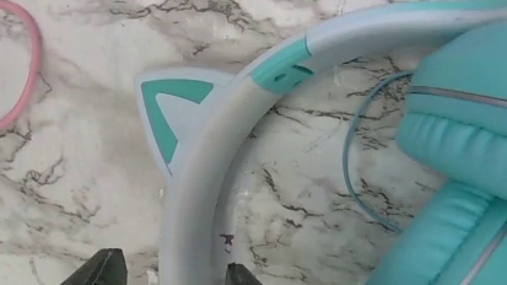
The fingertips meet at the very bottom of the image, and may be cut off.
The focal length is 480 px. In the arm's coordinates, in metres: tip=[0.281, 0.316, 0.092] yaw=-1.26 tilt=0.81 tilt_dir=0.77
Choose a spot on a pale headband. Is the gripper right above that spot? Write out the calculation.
Pale headband: at (198, 184)
Going straight down, the gripper lands at: (246, 230)
Offset right in the picture: about -0.014 m
Offset up in the picture: about 0.023 m
Picture right, in the arm's axes = (cos(yaw), sin(yaw)) = (cos(-1.26), sin(-1.26)) = (0.306, -0.952)
Picture up, in the arm's axes = (-sin(yaw), cos(yaw)) = (0.952, 0.306)
Move = offset right * picture right + offset up * picture up = -0.014 * (0.306, -0.952) + 0.023 * (0.952, 0.306) = (0.018, 0.020) m
Goal = tip + move = (0.281, 0.316) + (0.018, 0.020) = (0.299, 0.336) m
Distance to move = sqrt(0.018^2 + 0.020^2) = 0.027 m
Lined up (within 0.02 m)? 0.027 >= 0.02, so no
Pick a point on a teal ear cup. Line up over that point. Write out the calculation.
Teal ear cup: at (492, 160)
Going straight down, the gripper lands at: (246, 230)
Offset right in the picture: about 0.085 m
Offset up in the picture: about 0.036 m
Picture right, in the arm's axes = (cos(yaw), sin(yaw)) = (cos(-1.26), sin(-1.26)) = (0.306, -0.952)
Picture up, in the arm's axes = (-sin(yaw), cos(yaw)) = (0.952, 0.306)
Move = offset right * picture right + offset up * picture up = 0.085 * (0.306, -0.952) + 0.036 * (0.952, 0.306) = (0.060, -0.070) m
Goal = tip + move = (0.281, 0.316) + (0.060, -0.070) = (0.341, 0.246) m
Distance to move = sqrt(0.060^2 + (-0.070)^2) = 0.092 m
Lined up before the move (within 0.02 m)? 0.092 >= 0.02, so no
